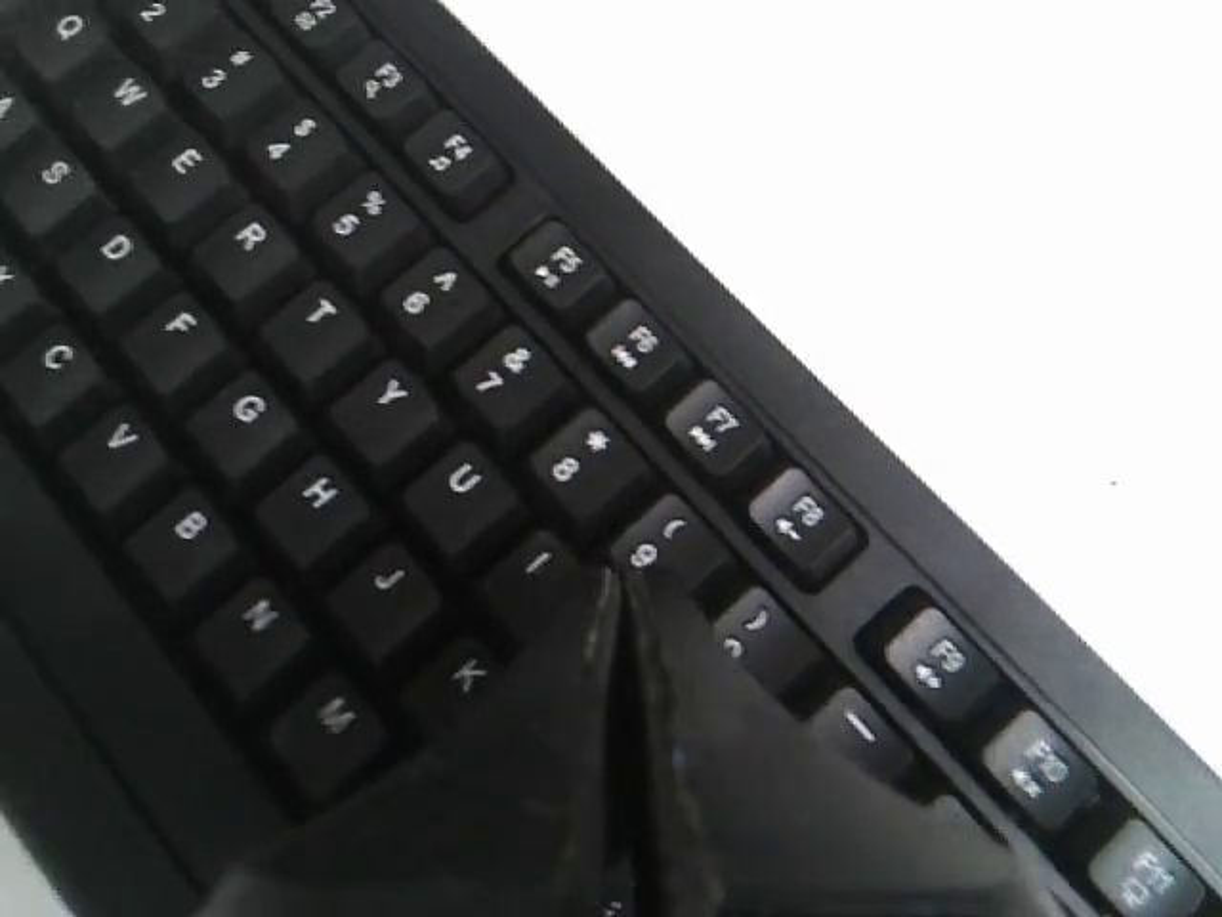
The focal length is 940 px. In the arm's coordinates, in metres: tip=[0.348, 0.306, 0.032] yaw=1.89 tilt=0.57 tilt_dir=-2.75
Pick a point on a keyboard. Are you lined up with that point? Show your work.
Keyboard: pixel (354, 371)
Where the gripper would land: (623, 673)
Gap right in the picture ≈ -0.046 m
Gap up in the picture ≈ 0.049 m
Picture right, in the arm's axes = (cos(yaw), sin(yaw)) = (cos(1.89), sin(1.89)) = (-0.314, 0.949)
Picture up, in the arm's axes = (-sin(yaw), cos(yaw)) = (-0.949, -0.314)
Move = gap right × picture right + gap up × picture up = -0.046 × (-0.314, 0.949) + 0.049 × (-0.949, -0.314) = (-0.032, -0.059) m
Target = tip + move = (0.348, 0.306) + (-0.032, -0.059) = (0.316, 0.247) m
Distance to move = √((-0.032)² + (-0.059)²) = 0.067 m
Lined up (within 0.02 m)? 0.067 ≥ 0.02, so no
